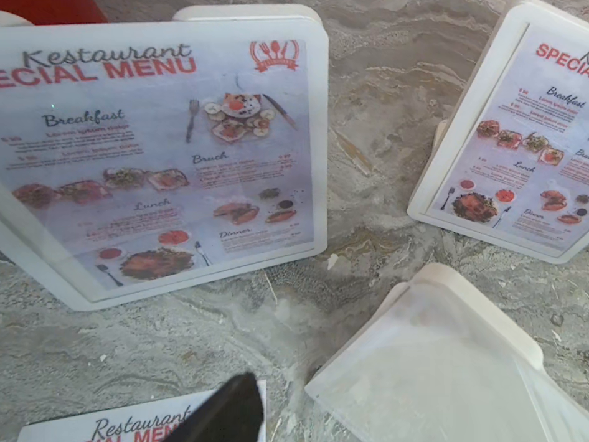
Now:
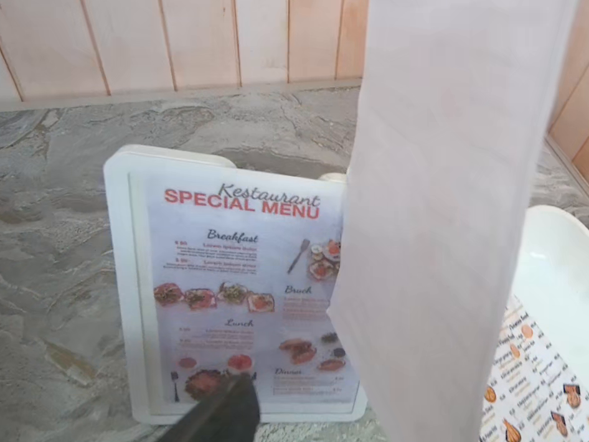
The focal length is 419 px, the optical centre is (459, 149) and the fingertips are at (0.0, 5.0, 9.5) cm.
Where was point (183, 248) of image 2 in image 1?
[522, 96]
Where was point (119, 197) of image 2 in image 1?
[506, 42]
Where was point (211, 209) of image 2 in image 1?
[565, 70]
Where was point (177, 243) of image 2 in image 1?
[520, 90]
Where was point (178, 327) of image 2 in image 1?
[479, 156]
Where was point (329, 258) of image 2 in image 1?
out of view
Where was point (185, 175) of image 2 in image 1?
[563, 36]
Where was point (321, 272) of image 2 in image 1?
out of view
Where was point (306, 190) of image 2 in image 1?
out of view
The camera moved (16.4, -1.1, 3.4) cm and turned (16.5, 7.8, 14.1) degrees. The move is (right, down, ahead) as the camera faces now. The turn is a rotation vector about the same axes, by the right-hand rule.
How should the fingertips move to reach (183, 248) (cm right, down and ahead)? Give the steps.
In image 1: (522, 96)
Lens distortion: small
With the camera's turn undone = (522, 96) rotated by (-16.5, -7.8, -14.1) degrees = (465, 210)
Shift in x = 465 - 183 = 282 px
Pixels from centre = 465 - 459 = 6 px
Depth = (focal length * move right - pixels from centre * move ahead) / shift = (419 * 16.4 - 6 * 3.4) / 282 = (6871.6 - 20.4) / 282 = 6851.2 / 282 = 24.3 cm
Right of the camera ≈ -16.0 cm
Down from the camera ≈ 5.3 cm
Offset = (right, down, depth) - fingertips = (-16.0, 5.3, 24.3) - (0.0, 5.0, 9.5) = (-16.0, 0.3, 14.8) cm
If I closed now, would that point be between the fingertips? no
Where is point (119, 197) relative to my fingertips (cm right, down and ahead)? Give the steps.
In image 1: (506, 42)
Lens distortion: small
With the camera's turn undone = (506, 42) rotated by (-16.5, -7.8, -14.1) degrees = (436, 163)
Shift in x = 436 - 119 = 317 px
Pixels from centre = 436 - 459 = -23 px
Depth = (focal length * move right - pixels from centre * move ahead) / shift = (419 * 16.4 - (-23) * 3.4) / 317 = (6871.6 - (-78.2)) / 317 = 6949.8 / 317 = 21.9 cm
Right of the camera ≈ -17.7 cm
Down from the camera ≈ 2.3 cm
Offset = (right, down, depth) - fingertips = (-17.7, 2.3, 21.9) - (0.0, 5.0, 9.5) = (-17.7, -2.7, 12.4) cm
If I closed now, would that point be between the fingertips? no
